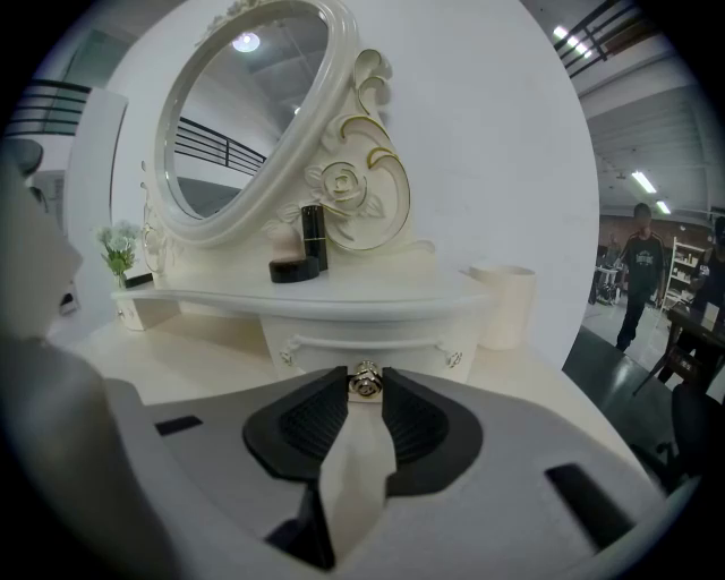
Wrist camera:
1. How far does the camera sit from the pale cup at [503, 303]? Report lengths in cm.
The pale cup at [503, 303] lies at roughly 14.9 centimetres from the camera.
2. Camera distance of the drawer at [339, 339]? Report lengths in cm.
The z-distance from the camera to the drawer at [339, 339] is 11.7 centimetres.
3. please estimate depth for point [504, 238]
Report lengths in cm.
The distance from the camera to point [504, 238] comes out to 23.5 centimetres.
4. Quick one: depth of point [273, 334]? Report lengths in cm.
From where the picture was taken, point [273, 334] is about 12.6 centimetres away.
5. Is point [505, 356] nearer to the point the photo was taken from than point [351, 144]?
yes
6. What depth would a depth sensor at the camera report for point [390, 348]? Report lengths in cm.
The range from the camera to point [390, 348] is 11.4 centimetres.
